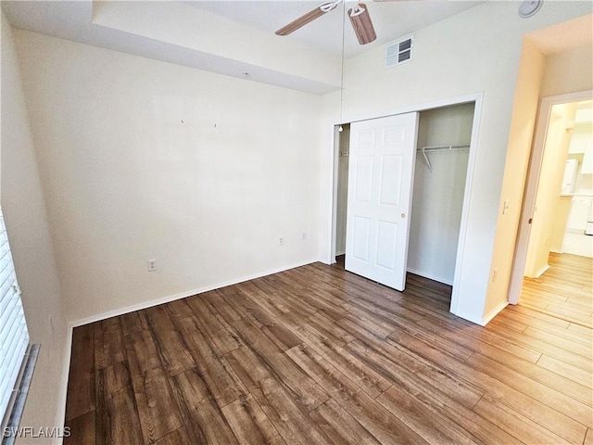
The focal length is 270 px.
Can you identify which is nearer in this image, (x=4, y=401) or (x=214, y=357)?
(x=4, y=401)

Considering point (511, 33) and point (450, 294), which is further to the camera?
point (450, 294)

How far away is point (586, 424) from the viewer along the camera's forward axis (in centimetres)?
159

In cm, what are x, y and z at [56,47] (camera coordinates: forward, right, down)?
(216, -195, -142)

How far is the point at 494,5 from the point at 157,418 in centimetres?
391

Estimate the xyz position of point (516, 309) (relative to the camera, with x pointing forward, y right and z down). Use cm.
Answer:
(285, 235, 93)

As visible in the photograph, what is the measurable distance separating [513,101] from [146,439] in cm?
350

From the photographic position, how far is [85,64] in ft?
7.52

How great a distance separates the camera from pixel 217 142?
3.07 m

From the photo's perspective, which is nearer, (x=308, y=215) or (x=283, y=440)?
(x=283, y=440)

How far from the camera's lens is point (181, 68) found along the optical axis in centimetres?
274

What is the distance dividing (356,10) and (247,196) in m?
2.21

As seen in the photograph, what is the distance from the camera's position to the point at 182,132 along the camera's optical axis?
9.29 feet

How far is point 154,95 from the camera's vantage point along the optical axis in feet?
8.66

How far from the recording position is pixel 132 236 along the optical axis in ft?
8.83

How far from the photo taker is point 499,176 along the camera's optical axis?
2.33 metres

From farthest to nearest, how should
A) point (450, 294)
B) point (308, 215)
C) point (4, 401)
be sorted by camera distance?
point (308, 215) > point (450, 294) > point (4, 401)

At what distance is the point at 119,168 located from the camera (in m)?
2.55

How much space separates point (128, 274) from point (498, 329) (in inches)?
144

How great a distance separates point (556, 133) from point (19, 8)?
207 inches

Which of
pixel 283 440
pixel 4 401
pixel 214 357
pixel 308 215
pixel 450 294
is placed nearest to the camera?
pixel 4 401

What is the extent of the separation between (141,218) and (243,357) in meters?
1.71

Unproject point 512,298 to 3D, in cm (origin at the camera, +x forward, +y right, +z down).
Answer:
(294, 239, 84)
